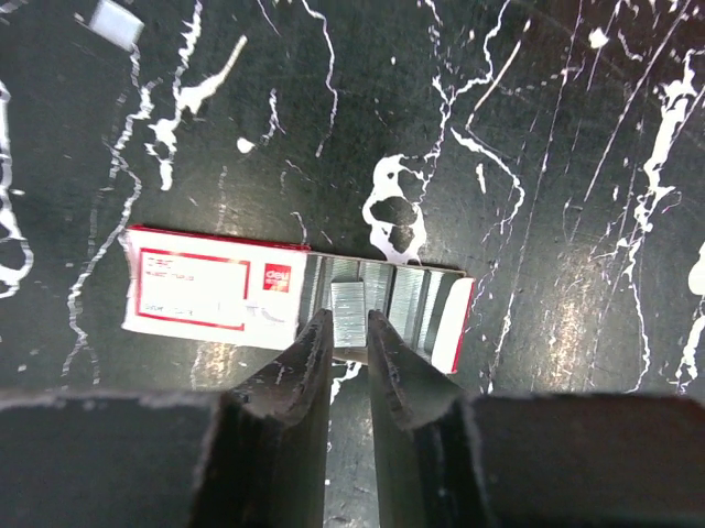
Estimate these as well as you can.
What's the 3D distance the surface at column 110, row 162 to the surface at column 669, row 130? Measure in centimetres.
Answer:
Approximately 21.4 centimetres.
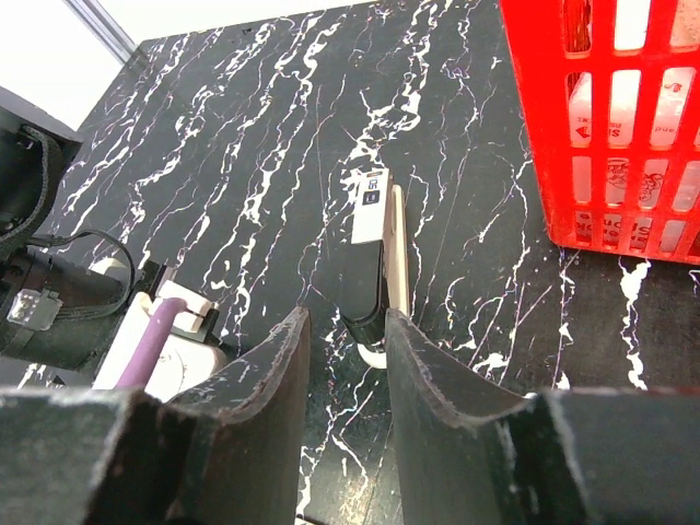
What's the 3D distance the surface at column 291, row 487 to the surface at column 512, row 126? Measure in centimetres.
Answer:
Approximately 34.3 centimetres.
